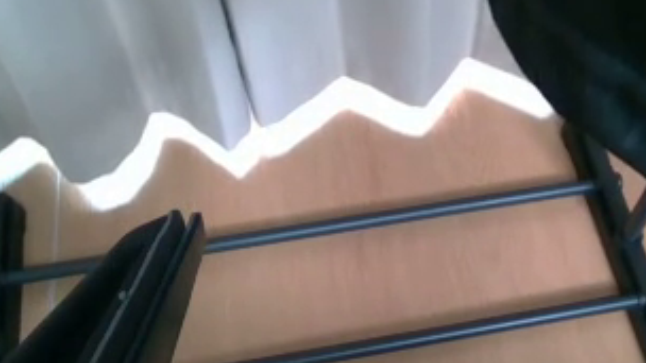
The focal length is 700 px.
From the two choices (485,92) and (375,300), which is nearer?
(375,300)

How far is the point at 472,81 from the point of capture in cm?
100.2

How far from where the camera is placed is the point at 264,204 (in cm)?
92.1

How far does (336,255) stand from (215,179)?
207 mm

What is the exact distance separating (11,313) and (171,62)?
13.79 inches

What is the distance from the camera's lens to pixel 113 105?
909mm

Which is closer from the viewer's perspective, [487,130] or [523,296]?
[523,296]

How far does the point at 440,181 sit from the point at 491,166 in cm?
7.4

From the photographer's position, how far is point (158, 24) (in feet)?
2.68

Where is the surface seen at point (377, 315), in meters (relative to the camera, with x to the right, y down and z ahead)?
(0.065, 0.157, 0.803)

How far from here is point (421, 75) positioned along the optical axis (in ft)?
3.00

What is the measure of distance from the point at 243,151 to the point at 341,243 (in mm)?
198

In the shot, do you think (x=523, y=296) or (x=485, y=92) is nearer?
(x=523, y=296)

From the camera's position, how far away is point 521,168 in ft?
3.01

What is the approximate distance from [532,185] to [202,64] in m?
0.44

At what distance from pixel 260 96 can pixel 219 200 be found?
0.14 meters

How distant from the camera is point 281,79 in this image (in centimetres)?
91.7

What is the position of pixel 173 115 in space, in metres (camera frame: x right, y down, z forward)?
(-0.194, -0.085, 0.961)

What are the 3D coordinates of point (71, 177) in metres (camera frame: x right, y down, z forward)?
(-0.327, -0.003, 0.961)

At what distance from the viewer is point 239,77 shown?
0.88 meters

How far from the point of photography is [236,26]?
81.8 cm
